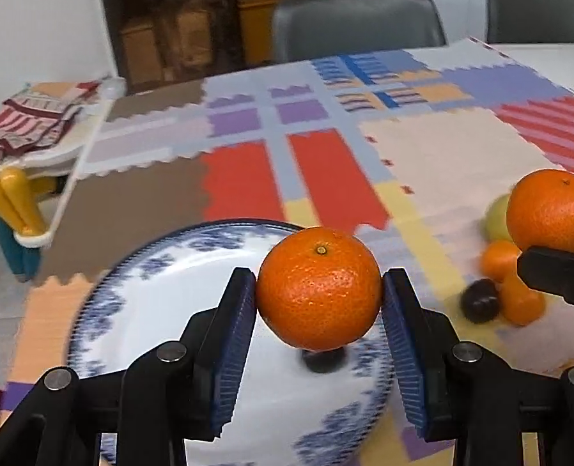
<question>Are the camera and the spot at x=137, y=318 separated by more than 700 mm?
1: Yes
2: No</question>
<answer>2</answer>
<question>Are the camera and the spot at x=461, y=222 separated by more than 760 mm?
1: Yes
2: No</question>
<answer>2</answer>
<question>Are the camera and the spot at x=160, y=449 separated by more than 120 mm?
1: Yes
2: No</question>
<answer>2</answer>
